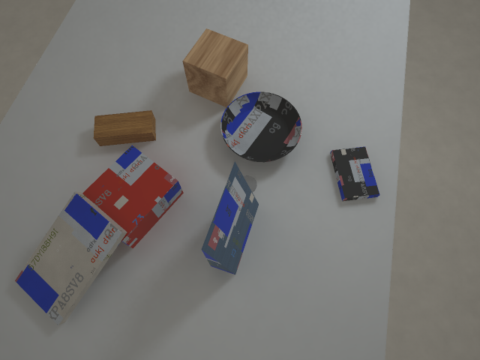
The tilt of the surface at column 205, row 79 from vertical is 0°.
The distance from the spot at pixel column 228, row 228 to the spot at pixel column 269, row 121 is 6.8 inches.
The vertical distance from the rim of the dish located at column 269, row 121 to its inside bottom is 0.7 inches.
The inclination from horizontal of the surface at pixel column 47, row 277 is 22°.
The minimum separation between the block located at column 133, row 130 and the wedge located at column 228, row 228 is 5.0 inches.
